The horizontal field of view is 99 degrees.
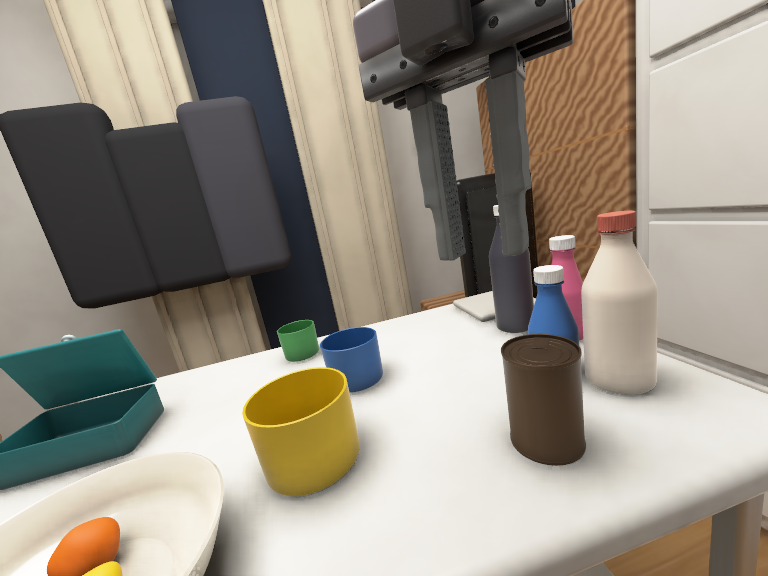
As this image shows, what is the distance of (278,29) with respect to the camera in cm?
134.5

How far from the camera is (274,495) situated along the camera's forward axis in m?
0.325

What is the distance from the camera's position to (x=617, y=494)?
261mm

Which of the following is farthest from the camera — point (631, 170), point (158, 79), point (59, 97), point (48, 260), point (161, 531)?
point (48, 260)

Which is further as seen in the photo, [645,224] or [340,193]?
[340,193]

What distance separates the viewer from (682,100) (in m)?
0.791

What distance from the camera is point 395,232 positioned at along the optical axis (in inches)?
64.06

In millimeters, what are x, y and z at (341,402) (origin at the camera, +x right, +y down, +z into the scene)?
(-42, 113, 325)

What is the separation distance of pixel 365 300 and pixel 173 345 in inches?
35.72

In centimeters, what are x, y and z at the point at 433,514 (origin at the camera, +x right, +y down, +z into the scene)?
(4.1, 18.8, 27.4)

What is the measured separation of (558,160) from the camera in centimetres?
119.8

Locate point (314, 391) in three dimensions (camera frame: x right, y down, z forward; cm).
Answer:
(-8.5, 12.6, 40.2)

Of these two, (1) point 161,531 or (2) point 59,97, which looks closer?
(1) point 161,531

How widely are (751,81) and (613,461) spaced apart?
87.5cm

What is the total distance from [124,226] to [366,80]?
140.2cm

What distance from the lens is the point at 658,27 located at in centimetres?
80.5

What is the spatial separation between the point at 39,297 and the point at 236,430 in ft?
6.165

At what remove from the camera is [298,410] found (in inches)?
15.82

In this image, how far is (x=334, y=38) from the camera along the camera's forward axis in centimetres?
140.8

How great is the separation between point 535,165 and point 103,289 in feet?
5.722

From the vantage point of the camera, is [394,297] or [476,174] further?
[476,174]

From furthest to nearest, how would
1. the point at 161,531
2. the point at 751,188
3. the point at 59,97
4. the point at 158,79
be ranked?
the point at 59,97, the point at 158,79, the point at 751,188, the point at 161,531

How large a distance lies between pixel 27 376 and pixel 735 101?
1.376m
